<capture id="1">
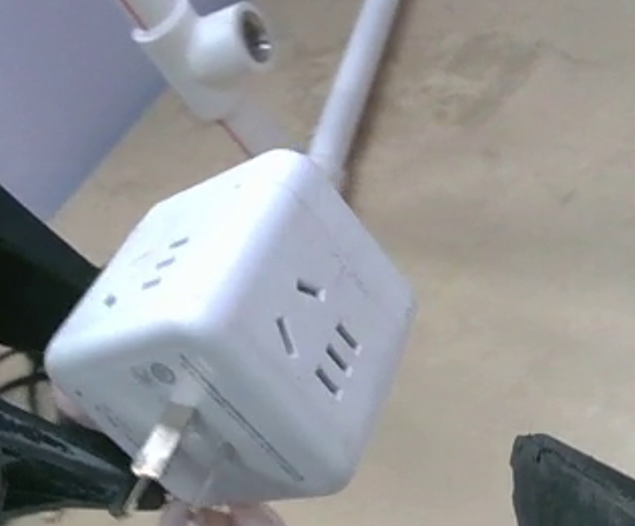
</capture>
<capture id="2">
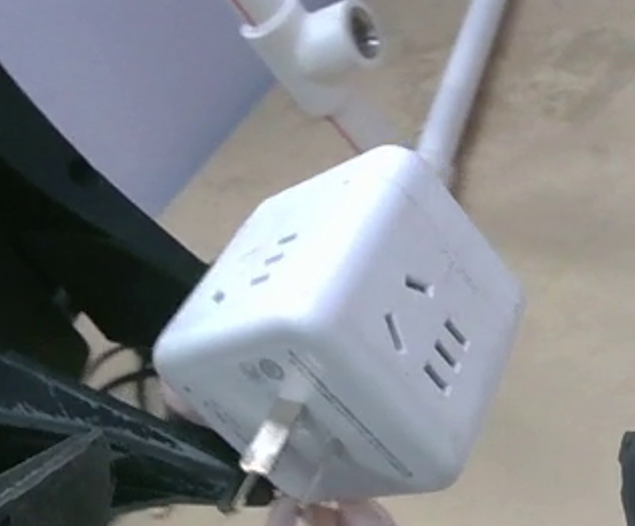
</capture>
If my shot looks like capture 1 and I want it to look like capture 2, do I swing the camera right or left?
Left.
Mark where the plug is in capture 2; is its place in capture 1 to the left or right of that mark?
Left.
